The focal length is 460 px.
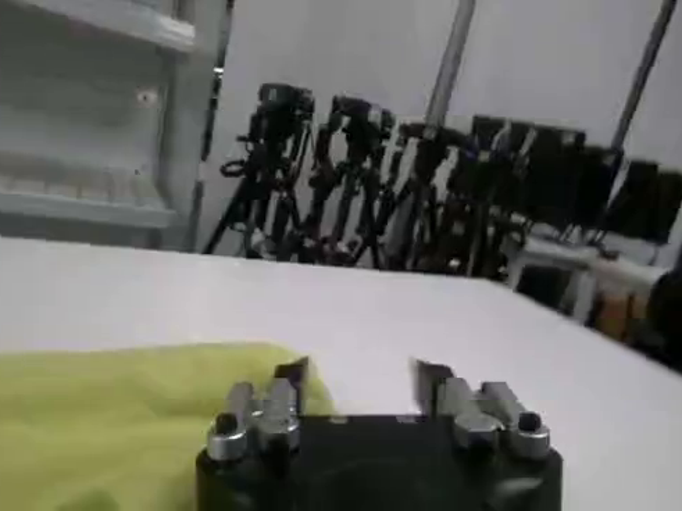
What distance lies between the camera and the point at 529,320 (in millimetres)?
652

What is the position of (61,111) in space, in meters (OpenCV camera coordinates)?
(-0.694, -0.357, 1.127)

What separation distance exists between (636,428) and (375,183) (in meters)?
1.16

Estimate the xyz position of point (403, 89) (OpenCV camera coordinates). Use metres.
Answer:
(0.247, -0.657, 1.826)

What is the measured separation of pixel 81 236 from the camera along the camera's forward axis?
116.9 centimetres

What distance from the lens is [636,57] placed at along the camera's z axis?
2419mm

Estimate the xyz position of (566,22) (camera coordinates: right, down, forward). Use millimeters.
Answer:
(1033, -1068, 2115)

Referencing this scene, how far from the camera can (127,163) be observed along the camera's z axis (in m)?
1.23

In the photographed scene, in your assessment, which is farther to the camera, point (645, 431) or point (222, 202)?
point (222, 202)

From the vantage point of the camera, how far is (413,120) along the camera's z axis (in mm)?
1895

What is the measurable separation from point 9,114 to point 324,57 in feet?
3.22

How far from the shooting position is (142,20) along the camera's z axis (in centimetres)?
85.5

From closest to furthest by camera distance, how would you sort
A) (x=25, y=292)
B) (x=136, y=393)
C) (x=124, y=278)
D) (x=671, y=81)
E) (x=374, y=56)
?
(x=136, y=393), (x=25, y=292), (x=124, y=278), (x=374, y=56), (x=671, y=81)

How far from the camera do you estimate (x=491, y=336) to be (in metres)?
0.54

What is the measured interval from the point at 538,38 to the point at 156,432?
233.5 cm

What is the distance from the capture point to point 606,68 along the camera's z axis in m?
2.33

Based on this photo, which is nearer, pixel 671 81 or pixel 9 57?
pixel 9 57

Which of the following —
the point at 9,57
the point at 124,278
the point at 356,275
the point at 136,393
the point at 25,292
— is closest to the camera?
the point at 136,393

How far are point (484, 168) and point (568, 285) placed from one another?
645mm

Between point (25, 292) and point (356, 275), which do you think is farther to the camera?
point (356, 275)

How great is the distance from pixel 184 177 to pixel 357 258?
2.709ft

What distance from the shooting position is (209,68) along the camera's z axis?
0.86 m

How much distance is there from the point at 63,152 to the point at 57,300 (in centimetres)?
97.2
